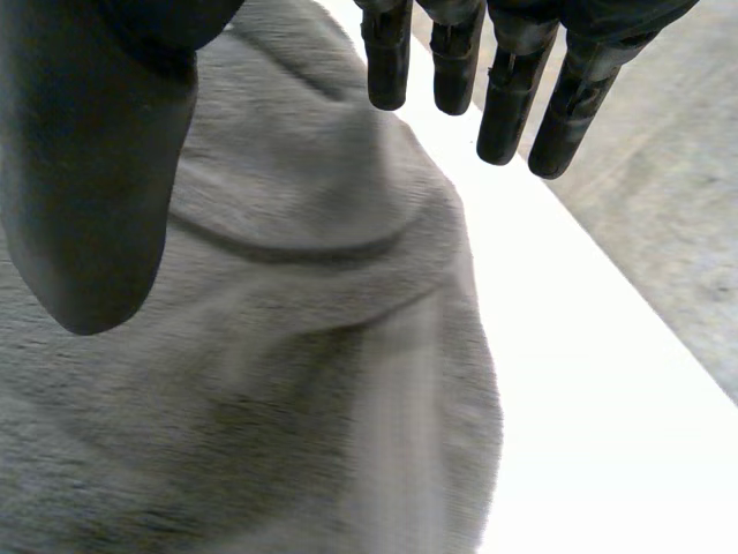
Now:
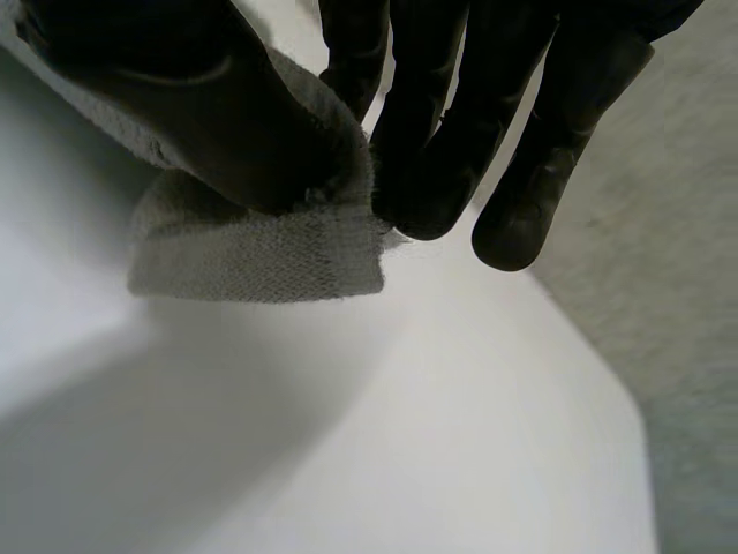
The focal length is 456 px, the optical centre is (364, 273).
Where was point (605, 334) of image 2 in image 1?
out of view
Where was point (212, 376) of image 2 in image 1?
out of view
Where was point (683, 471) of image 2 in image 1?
out of view
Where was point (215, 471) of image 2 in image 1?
out of view
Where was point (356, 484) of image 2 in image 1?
out of view
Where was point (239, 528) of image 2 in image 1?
out of view
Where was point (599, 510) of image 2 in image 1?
out of view
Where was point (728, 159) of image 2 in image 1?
out of view
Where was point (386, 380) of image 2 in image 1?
out of view
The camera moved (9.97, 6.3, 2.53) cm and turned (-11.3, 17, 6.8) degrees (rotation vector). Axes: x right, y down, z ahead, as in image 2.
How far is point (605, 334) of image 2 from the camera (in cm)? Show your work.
Match in image 1: out of view, so can't triangulate
Estimated depth ≈ 61.9 cm
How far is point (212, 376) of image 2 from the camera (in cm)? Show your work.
Match in image 1: out of view, so can't triangulate
Estimated depth ≈ 21.0 cm
